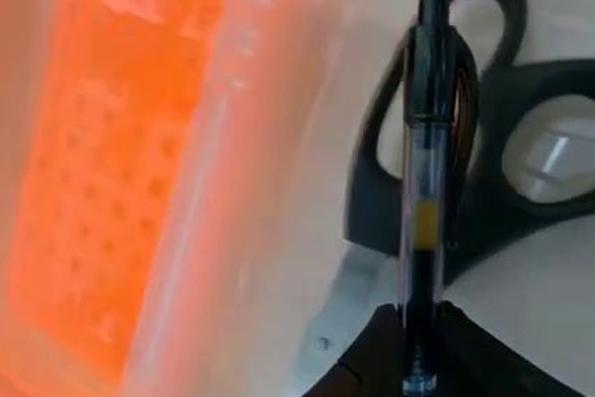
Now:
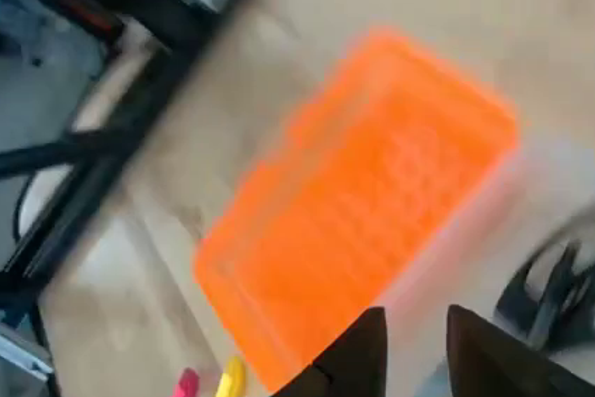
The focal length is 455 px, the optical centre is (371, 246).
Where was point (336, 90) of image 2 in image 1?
out of view
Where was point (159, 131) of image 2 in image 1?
out of view
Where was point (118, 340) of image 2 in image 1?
out of view
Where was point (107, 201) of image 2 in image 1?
out of view
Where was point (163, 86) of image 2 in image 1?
out of view
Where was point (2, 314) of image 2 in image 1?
out of view
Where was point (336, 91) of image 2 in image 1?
out of view
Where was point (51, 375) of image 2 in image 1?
out of view
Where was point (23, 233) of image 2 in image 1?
out of view
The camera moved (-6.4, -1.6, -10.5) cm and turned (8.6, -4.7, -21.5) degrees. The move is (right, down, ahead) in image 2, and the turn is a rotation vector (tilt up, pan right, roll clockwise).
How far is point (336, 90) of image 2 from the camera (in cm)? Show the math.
In image 1: out of view, so can't triangulate
Depth by eye ~ 31.3 cm
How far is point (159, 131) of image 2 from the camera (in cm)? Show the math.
In image 1: out of view, so can't triangulate
Depth by eye ~ 49.0 cm
